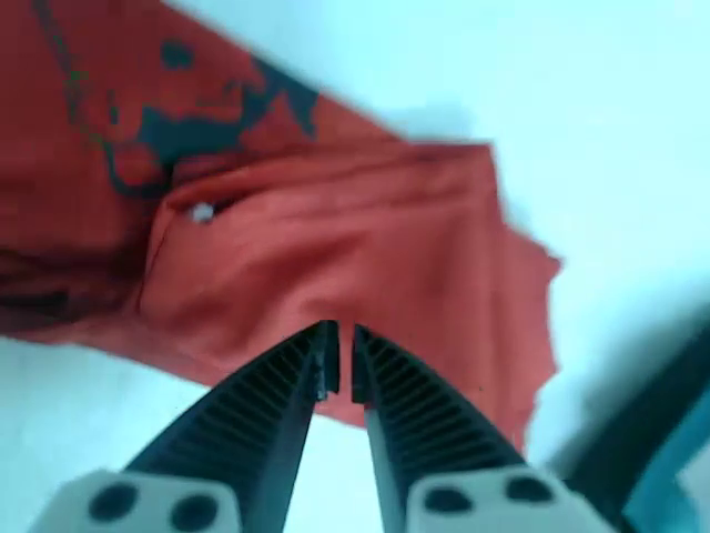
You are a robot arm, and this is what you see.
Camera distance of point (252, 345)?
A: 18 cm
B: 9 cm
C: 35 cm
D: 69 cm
A
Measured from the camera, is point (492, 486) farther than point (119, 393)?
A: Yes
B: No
B
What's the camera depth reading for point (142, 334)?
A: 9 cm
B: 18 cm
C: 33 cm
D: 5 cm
B
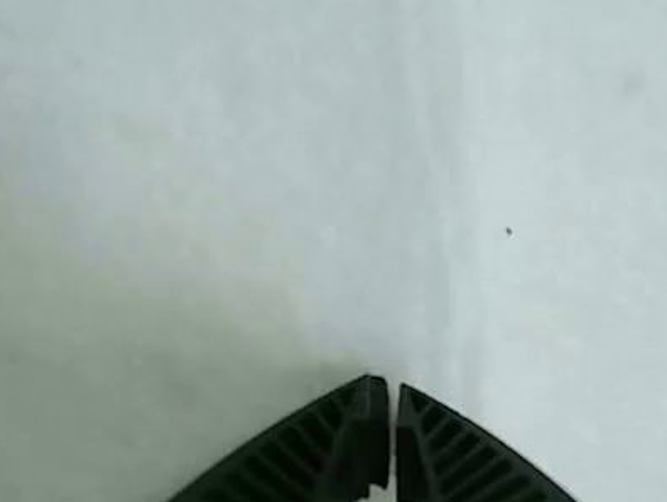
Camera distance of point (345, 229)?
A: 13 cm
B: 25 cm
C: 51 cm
A
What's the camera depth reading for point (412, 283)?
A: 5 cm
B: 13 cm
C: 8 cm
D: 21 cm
B
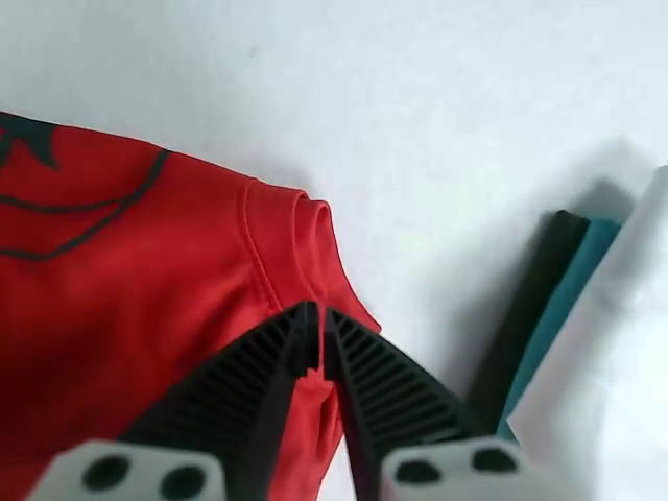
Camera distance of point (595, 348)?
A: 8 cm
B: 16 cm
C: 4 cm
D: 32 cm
B
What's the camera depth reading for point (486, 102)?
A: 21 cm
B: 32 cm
A
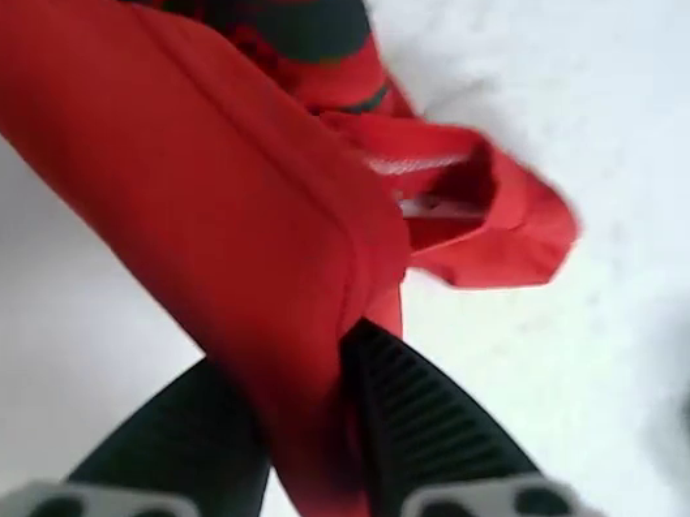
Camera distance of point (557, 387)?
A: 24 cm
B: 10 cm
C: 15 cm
A
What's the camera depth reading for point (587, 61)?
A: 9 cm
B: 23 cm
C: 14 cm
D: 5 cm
B
